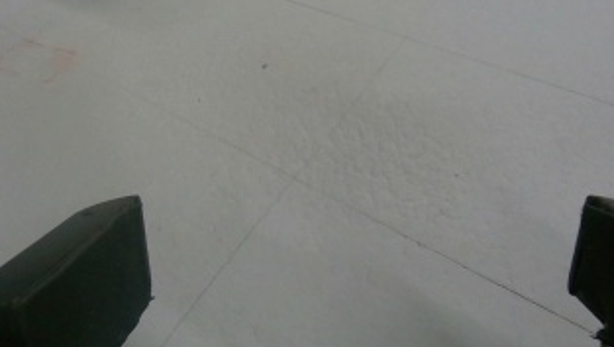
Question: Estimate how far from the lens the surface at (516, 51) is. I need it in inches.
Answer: 7.5 inches.

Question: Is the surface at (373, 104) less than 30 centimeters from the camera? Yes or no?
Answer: Yes.

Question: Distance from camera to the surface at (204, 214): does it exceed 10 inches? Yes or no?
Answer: No.

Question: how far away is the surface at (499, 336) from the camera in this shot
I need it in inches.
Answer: 5.1 inches.

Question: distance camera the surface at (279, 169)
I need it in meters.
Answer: 0.175 meters.

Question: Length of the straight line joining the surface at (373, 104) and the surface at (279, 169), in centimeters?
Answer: 5.1 centimeters.

